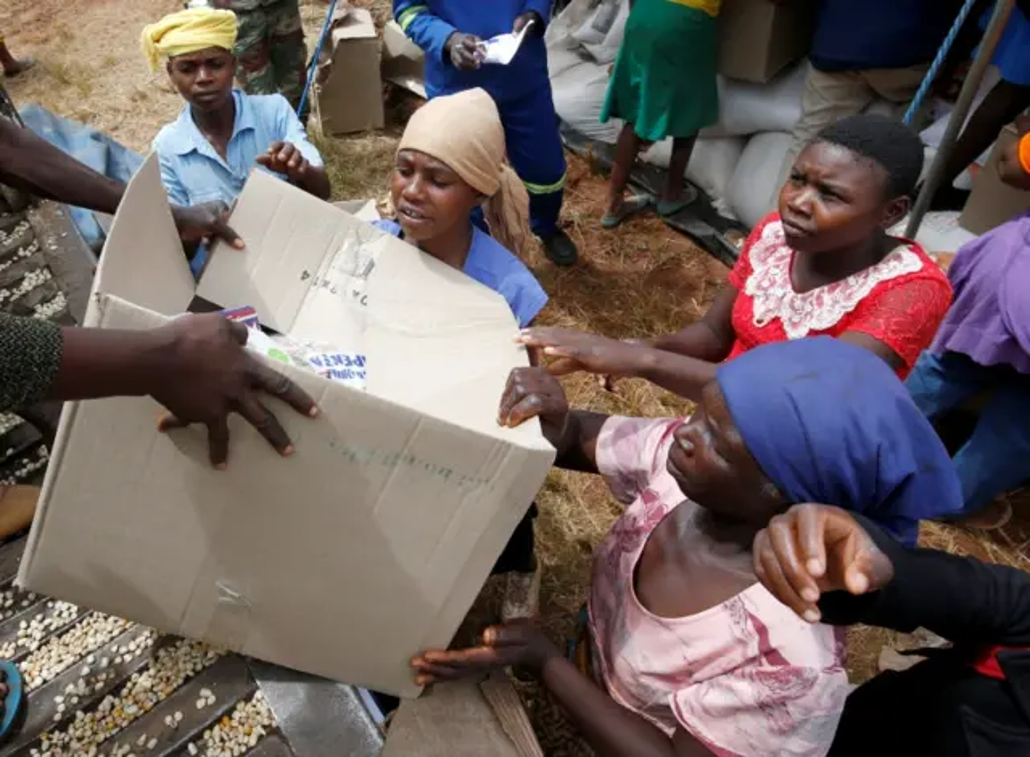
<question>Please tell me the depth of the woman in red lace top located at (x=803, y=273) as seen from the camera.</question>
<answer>5.6ft.</answer>
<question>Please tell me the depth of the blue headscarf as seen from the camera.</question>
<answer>3.6ft.</answer>
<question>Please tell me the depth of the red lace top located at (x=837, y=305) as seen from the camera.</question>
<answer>5.4ft.</answer>
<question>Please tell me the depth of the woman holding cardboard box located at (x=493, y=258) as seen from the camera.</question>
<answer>5.6ft.</answer>
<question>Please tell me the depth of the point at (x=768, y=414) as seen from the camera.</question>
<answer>3.7ft.</answer>
